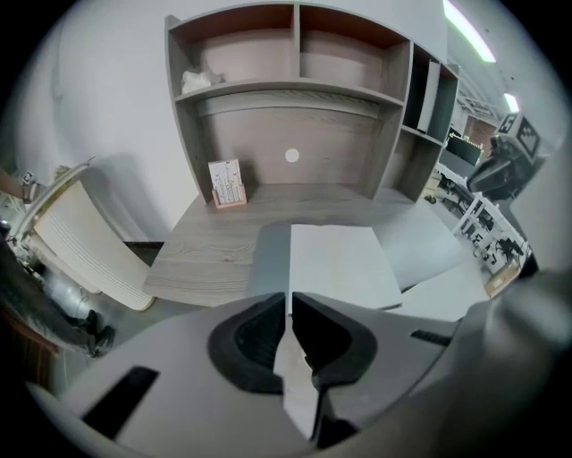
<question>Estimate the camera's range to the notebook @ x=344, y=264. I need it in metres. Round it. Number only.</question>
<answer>0.27</answer>
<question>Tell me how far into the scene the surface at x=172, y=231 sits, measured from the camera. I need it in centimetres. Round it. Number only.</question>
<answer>34</answer>
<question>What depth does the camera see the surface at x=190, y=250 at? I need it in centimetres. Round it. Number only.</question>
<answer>29</answer>
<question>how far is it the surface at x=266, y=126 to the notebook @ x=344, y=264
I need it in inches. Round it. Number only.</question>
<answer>18</answer>
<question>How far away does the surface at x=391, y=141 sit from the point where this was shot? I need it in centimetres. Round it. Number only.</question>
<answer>31</answer>
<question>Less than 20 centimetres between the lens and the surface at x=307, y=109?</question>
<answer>No</answer>
